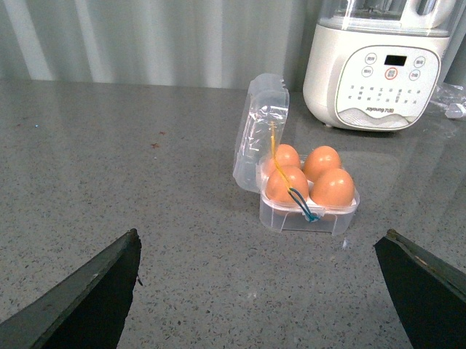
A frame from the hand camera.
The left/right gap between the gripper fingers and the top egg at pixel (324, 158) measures 9.1 cm right.
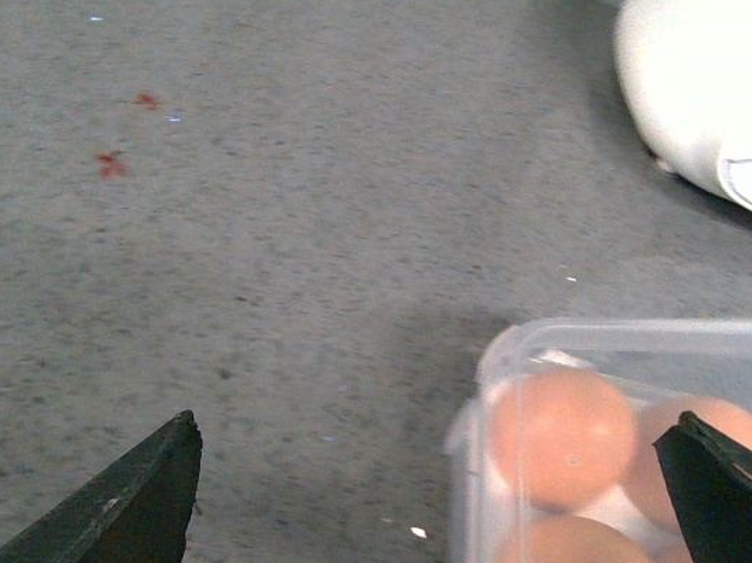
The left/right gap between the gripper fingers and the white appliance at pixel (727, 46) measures 16.4 cm right.
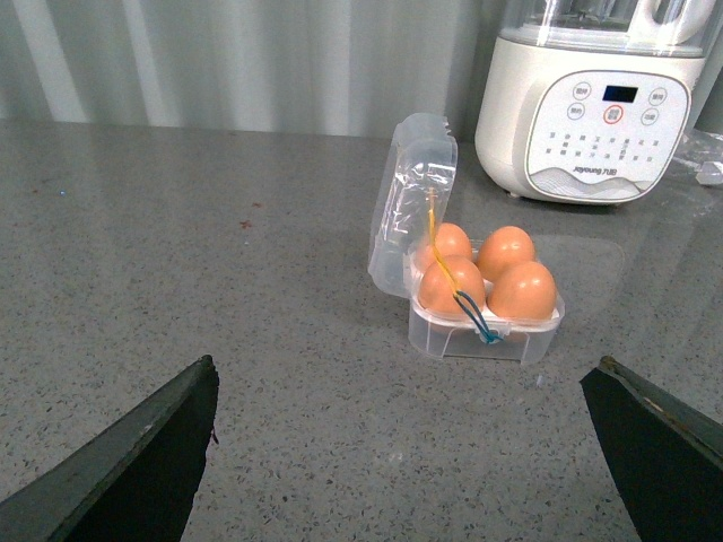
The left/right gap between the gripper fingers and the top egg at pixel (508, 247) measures 9.6 cm right.
